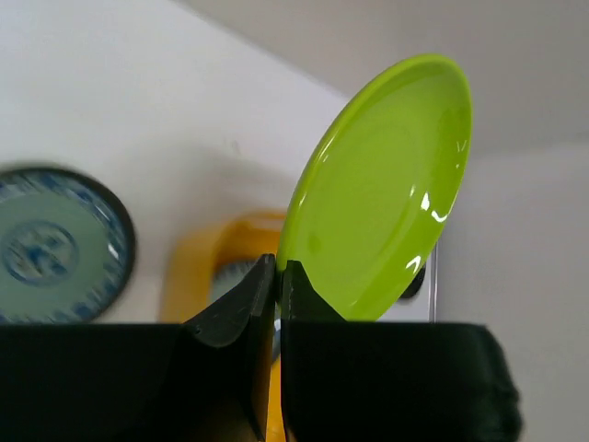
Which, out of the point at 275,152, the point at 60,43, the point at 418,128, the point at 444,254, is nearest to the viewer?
the point at 418,128

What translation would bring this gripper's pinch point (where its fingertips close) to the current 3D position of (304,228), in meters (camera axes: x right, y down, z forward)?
(0.010, -0.015, 0.013)

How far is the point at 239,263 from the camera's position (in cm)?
41.0

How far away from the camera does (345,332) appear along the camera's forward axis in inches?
1.32

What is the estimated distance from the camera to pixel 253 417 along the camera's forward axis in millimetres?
75

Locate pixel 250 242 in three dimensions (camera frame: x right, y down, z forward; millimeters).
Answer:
(-49, 21, 408)

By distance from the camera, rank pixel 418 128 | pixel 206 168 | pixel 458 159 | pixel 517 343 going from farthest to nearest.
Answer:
pixel 517 343, pixel 206 168, pixel 458 159, pixel 418 128

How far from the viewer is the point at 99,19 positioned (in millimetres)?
345

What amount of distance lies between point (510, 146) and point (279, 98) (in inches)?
22.27

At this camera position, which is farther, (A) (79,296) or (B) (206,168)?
(B) (206,168)

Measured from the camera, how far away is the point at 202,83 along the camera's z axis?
0.418 meters

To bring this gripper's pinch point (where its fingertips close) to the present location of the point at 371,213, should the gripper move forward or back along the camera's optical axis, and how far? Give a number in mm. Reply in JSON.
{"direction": "forward", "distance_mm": 47}

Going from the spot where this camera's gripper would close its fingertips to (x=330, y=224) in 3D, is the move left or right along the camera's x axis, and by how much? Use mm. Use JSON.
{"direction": "right", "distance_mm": 24}

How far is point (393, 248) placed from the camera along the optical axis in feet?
0.734

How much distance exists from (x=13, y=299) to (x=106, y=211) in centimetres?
10.2

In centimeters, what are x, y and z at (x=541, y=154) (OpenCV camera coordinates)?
(50.6, -14.4, 73.3)

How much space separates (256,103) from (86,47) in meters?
0.197

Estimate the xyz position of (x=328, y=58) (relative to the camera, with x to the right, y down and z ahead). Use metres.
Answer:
(0.049, -0.241, 0.524)

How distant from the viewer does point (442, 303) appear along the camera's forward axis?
0.850 m

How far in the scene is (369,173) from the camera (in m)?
0.180

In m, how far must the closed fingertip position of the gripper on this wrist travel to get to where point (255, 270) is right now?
0.026

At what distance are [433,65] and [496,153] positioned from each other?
0.757 metres

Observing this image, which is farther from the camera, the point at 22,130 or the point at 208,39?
the point at 208,39

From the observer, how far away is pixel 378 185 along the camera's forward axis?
190mm

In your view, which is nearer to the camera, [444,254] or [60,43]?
[60,43]

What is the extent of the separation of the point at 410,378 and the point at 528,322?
2.778 feet

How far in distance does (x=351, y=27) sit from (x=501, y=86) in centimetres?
28.9
